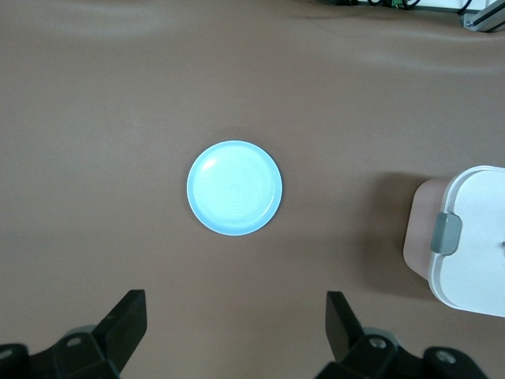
the light blue plate physical width: 185 millimeters
